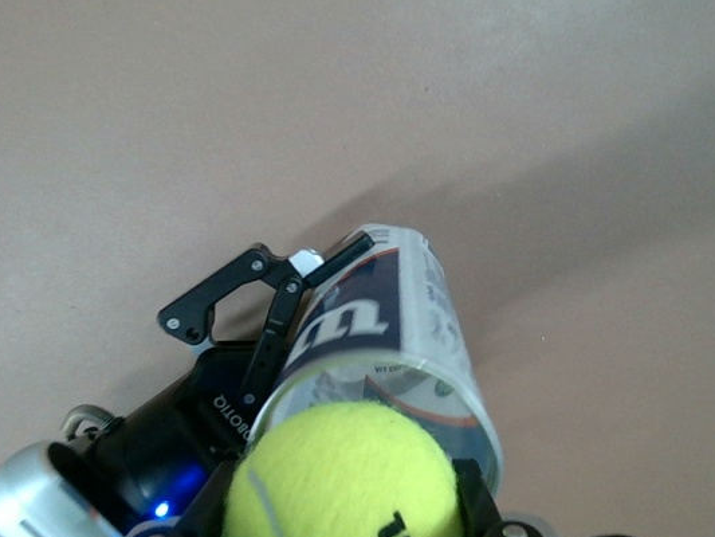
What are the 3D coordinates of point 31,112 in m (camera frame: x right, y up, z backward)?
(-0.202, 0.097, -0.335)

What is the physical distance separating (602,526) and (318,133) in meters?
0.372

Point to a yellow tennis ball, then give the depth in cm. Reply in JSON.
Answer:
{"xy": [346, 512], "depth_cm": 11.0}

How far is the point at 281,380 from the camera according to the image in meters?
0.180

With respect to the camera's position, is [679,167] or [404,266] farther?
[679,167]

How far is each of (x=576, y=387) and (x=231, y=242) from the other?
0.264 meters

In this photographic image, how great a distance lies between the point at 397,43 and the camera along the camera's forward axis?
12.35 inches

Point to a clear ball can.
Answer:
(393, 344)

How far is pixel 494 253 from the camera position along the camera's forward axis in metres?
0.343

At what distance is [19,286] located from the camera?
0.366 meters

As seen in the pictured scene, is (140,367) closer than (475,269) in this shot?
No

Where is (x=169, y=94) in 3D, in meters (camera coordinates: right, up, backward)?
(-0.115, 0.106, -0.328)

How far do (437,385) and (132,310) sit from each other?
266mm

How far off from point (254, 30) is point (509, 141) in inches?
6.62

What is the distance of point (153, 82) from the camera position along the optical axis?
12.84 inches

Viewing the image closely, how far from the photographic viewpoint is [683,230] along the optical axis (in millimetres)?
333

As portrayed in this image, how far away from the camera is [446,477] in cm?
12.5

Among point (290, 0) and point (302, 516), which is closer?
point (302, 516)

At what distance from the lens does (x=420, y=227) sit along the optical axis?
341 millimetres
